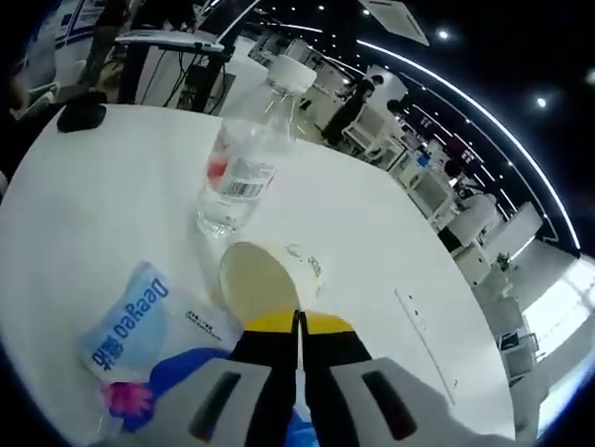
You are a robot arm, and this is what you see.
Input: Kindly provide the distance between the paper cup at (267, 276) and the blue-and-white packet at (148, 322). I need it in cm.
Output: The blue-and-white packet at (148, 322) lies at a distance from the paper cup at (267, 276) of about 9.8 cm.
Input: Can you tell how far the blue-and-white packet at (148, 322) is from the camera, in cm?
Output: Relative to the camera, the blue-and-white packet at (148, 322) sits at a depth of 10.9 cm.
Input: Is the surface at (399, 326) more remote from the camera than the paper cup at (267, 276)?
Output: Yes
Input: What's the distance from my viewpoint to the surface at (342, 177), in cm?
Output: The z-distance from the camera to the surface at (342, 177) is 51.7 cm.
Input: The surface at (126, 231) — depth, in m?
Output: The distance from the camera to the surface at (126, 231) is 0.148 m.
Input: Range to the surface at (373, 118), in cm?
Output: Along the camera's viewing axis, the surface at (373, 118) is 237.5 cm out.
